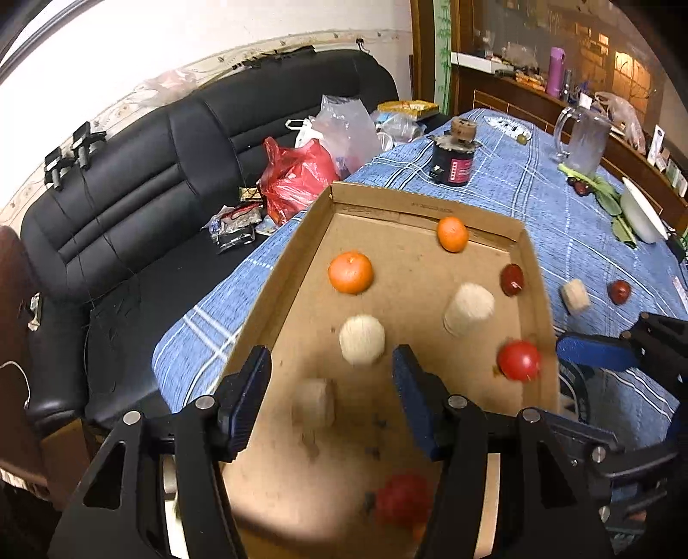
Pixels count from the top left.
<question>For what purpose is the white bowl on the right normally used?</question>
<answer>Holding or serving food</answer>
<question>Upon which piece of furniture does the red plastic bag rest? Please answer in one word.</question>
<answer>Sofa</answer>
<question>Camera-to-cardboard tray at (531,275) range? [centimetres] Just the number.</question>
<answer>18.2</answer>
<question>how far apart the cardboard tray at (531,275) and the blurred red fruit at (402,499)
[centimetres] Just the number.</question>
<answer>19.9</answer>
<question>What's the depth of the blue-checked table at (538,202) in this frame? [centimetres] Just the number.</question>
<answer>27.6</answer>
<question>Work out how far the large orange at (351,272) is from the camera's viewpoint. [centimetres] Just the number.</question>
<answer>19.4</answer>
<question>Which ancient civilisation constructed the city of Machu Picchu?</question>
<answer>The Inca civilisation constructed Machu Picchu in the fifteenth century.</answer>
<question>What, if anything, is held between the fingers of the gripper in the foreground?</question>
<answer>Nothing</answer>
